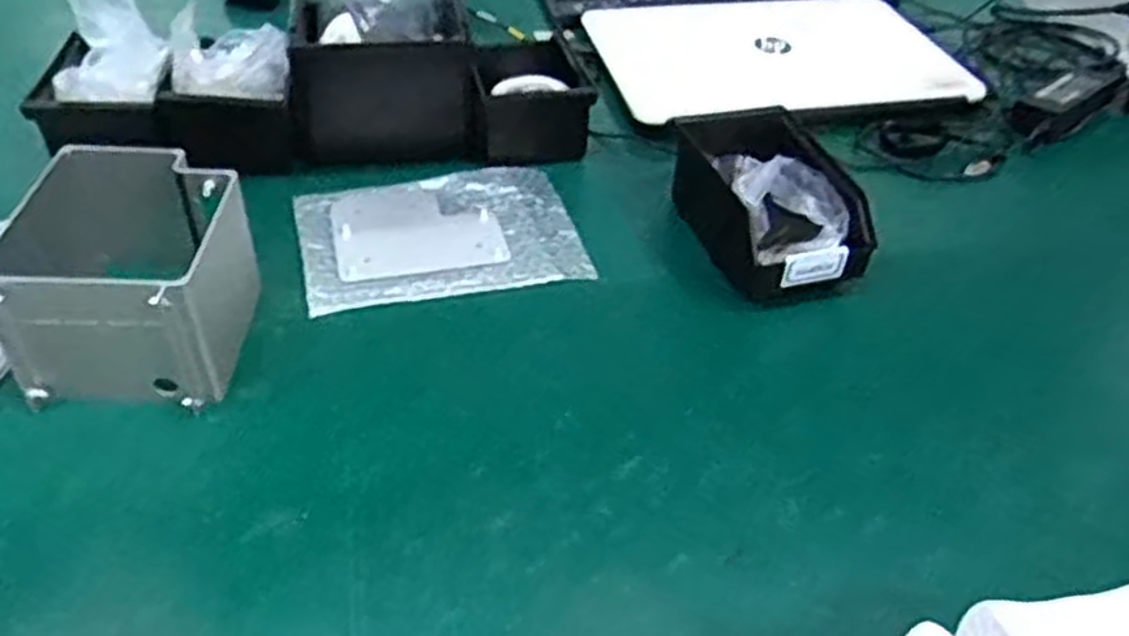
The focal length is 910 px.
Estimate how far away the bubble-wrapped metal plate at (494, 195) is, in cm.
74.3
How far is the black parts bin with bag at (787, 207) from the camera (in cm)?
75.1
